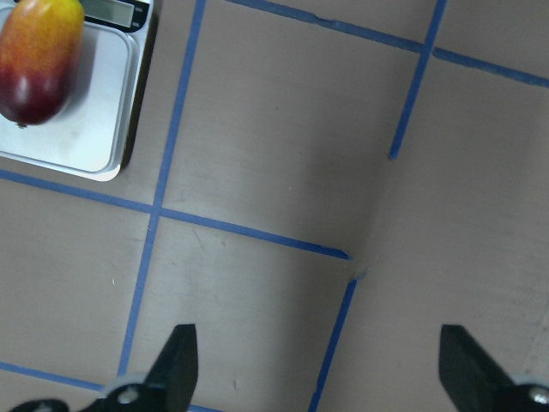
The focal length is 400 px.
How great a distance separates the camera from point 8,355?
468 mm

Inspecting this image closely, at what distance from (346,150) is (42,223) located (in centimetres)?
34.7

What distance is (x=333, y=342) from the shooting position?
0.473 meters

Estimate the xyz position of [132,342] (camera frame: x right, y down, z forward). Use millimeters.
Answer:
(-170, 158, 468)

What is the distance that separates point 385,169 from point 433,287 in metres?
0.152

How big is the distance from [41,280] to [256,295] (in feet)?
0.805

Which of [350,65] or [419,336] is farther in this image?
[419,336]

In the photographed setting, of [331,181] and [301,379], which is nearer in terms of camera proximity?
[331,181]

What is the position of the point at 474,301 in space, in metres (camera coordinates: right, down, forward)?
(0.233, 0.111, 0.468)

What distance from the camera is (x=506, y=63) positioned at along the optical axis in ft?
1.395

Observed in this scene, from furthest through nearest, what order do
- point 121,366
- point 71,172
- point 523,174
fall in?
point 121,366 → point 523,174 → point 71,172

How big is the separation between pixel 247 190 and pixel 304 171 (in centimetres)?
6.6

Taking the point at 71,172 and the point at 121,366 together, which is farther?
the point at 121,366

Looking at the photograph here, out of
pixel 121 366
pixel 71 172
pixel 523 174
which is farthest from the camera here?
pixel 121 366

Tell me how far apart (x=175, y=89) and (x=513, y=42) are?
36.3 cm

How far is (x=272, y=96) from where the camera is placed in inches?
16.75

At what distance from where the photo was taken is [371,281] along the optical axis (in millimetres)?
462

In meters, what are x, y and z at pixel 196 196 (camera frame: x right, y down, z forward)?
(-0.089, -0.012, 0.442)

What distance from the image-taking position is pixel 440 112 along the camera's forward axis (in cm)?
43.2

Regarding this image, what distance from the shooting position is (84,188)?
1.435 ft

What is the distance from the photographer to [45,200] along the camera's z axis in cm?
43.9

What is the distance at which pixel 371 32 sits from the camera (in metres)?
0.417

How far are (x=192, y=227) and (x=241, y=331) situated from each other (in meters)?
0.137
